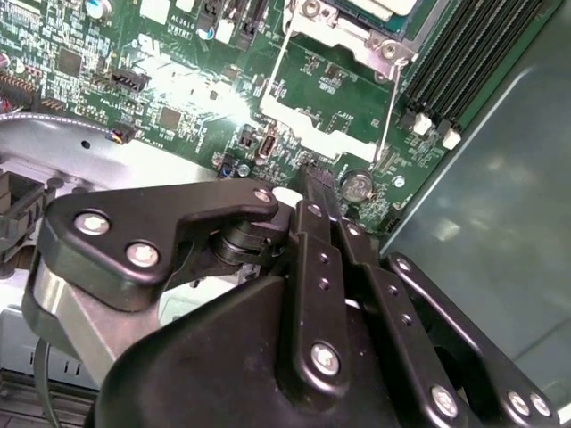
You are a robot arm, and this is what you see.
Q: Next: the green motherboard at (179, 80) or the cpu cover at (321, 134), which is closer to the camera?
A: cpu cover
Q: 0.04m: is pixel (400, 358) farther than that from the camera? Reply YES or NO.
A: YES
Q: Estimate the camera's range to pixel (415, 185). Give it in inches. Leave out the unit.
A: 9.2
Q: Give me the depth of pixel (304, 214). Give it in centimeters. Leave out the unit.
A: 11.8
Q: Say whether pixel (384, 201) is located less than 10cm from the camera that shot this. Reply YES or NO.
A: NO
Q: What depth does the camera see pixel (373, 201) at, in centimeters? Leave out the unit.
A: 23.9
